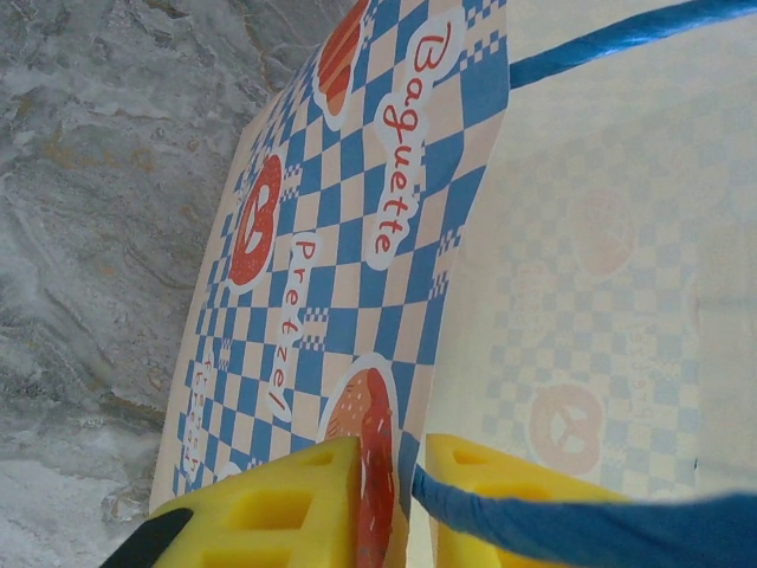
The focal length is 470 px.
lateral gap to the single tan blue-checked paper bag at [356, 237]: left 0.01m
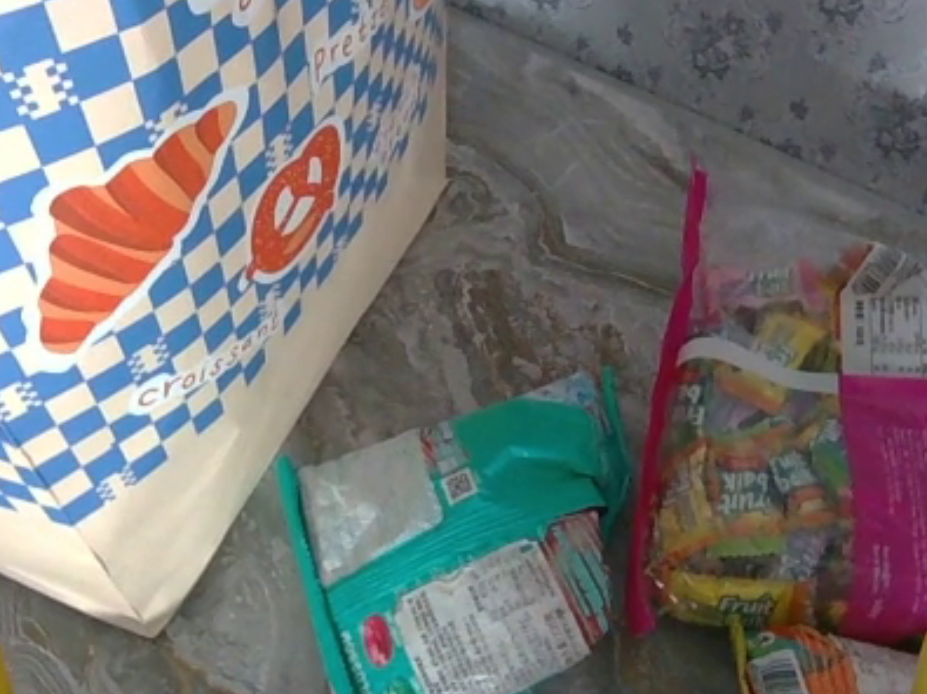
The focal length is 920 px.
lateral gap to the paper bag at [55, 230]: left 0.09m
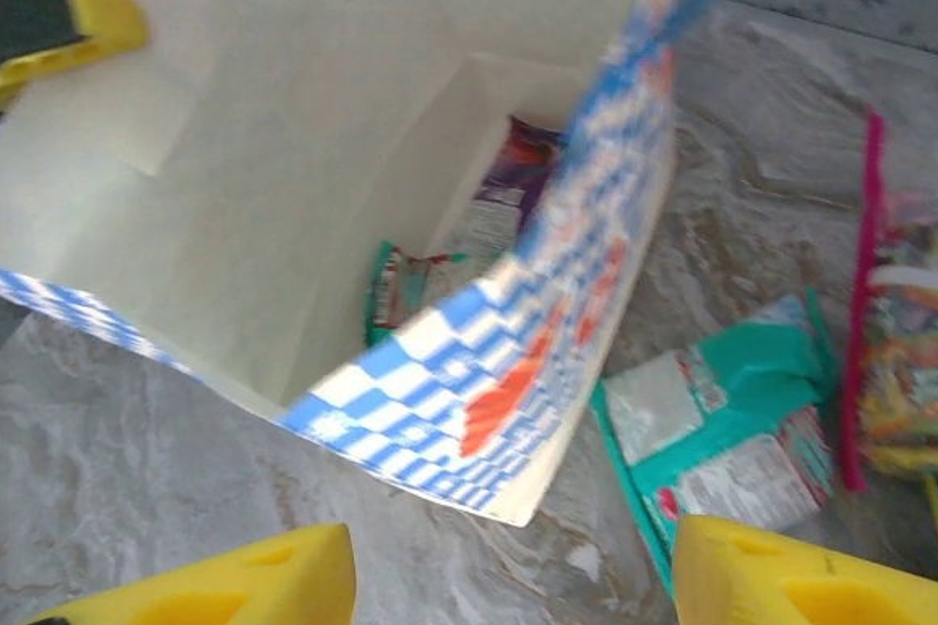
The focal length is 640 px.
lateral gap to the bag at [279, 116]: left 0.12m
